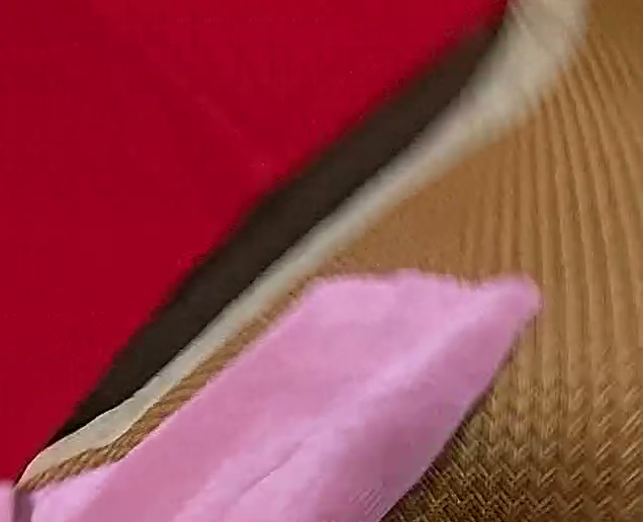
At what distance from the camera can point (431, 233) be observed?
0.29m

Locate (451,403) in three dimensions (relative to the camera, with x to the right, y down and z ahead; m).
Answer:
(0.047, 0.049, 0.211)

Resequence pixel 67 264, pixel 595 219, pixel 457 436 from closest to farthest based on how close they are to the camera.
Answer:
pixel 457 436, pixel 595 219, pixel 67 264

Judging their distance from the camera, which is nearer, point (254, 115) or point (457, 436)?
point (457, 436)

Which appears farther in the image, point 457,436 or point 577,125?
point 577,125

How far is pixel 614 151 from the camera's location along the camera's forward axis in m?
0.27

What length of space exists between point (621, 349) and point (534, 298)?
45mm

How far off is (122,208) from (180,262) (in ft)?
0.18

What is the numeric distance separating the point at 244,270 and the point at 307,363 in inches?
5.04

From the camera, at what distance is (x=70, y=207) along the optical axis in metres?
0.39

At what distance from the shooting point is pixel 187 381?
1.057 ft

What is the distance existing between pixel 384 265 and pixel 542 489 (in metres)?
0.15

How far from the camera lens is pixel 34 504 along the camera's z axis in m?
0.30

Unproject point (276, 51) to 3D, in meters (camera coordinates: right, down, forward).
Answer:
(-0.025, -0.145, 0.401)

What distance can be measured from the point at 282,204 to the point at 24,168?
18.0cm

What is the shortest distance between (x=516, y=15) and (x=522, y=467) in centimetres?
33.4

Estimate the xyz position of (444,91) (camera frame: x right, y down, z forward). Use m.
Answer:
(0.084, -0.117, 0.396)

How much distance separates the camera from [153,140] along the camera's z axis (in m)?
0.39

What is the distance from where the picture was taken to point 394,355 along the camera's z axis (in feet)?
0.77

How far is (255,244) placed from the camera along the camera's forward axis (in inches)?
14.88

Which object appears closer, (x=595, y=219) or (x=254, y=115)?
(x=595, y=219)

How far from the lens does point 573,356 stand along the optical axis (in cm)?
20.1

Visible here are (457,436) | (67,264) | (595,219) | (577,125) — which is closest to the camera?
(457,436)
